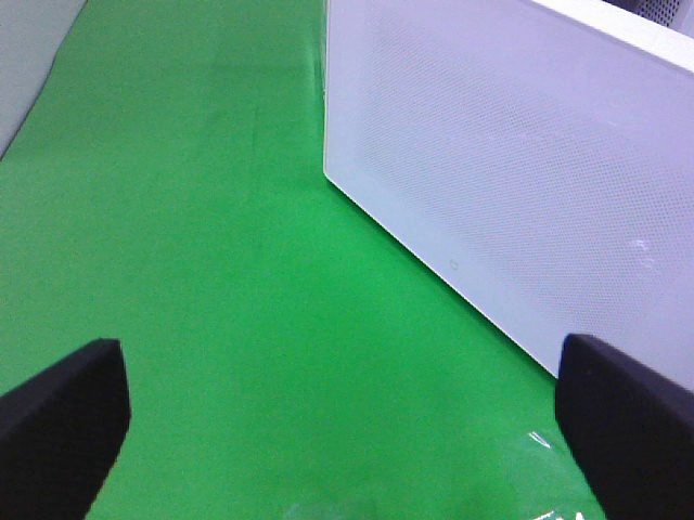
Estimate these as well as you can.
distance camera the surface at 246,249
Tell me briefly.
The surface at 246,249 sits 0.494 m from the camera.

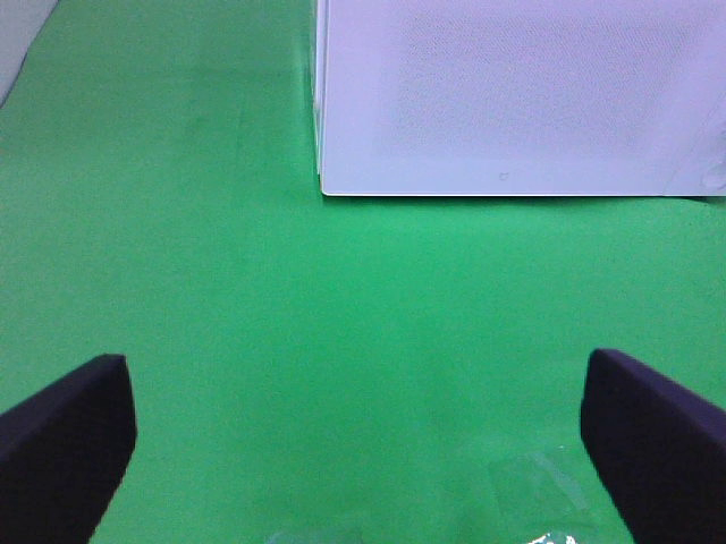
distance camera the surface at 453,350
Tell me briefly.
The surface at 453,350 sits 0.448 m from the camera.

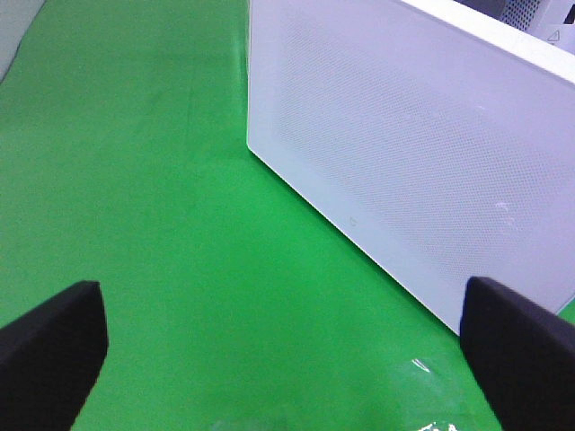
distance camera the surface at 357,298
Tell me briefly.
The surface at 357,298 sits 0.432 m from the camera.

